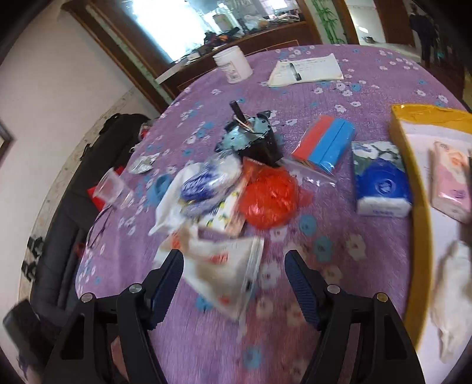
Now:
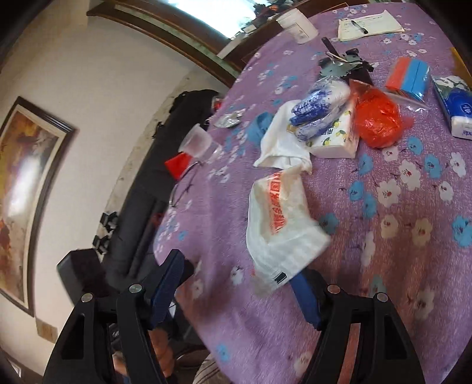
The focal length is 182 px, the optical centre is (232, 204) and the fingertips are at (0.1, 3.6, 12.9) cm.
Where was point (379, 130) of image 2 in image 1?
[262, 218]
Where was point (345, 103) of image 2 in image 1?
[233, 184]
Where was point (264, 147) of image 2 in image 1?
[159, 215]
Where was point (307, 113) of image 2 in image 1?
[193, 195]
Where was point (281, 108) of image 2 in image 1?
[178, 175]
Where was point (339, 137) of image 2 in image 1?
[220, 222]
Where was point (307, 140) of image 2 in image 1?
[194, 217]
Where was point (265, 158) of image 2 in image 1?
[159, 228]
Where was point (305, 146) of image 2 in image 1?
[193, 221]
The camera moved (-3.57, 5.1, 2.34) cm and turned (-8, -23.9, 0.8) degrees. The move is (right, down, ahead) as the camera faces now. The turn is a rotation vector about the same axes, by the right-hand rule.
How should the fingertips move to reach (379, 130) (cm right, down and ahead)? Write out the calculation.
Same point in image 1: (262, 218)
Lens distortion: too large to triangulate
Depth ≈ 10.3 cm
Right of the camera ≈ 12.0 cm
Down from the camera ≈ -6.0 cm
Offset = (right, down, depth) − fingertips = (12.0, -6.0, 10.3) − (0.1, 3.6, 12.9) = (11.9, -9.6, -2.6) cm
Would the fingertips close on that exact spot? no
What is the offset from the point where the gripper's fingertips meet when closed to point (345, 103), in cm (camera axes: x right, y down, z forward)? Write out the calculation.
Same point in image 1: (233, 184)
Lens distortion: too large to triangulate
Depth ≈ 12.3 cm
Right of the camera ≈ 10.2 cm
Down from the camera ≈ -9.1 cm
Offset = (right, down, depth) − fingertips = (10.2, -9.1, 12.3) − (0.1, 3.6, 12.9) = (10.1, -12.7, -0.6) cm
Would the fingertips close on that exact spot? no
